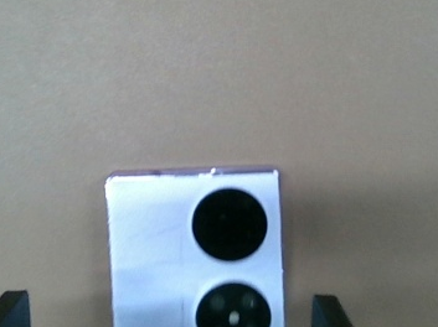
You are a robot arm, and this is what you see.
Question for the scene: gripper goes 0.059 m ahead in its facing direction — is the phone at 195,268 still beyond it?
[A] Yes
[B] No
B
